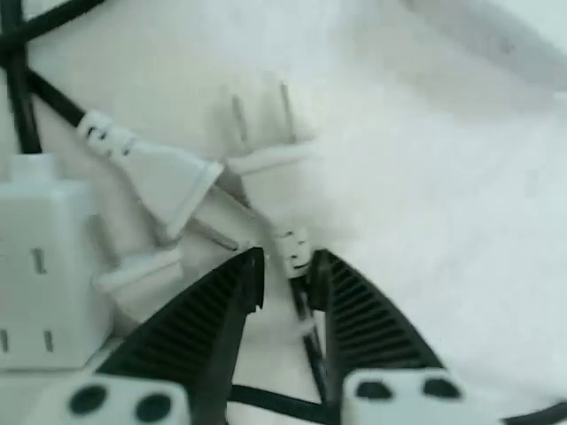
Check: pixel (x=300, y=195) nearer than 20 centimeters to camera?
Yes.
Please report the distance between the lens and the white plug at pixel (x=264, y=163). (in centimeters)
11 centimeters.
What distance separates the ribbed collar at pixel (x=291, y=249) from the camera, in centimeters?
11 centimeters.
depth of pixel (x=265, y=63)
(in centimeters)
11 centimeters.
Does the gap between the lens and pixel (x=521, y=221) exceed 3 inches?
Yes.
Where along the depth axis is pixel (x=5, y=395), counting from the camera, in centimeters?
11 centimeters.
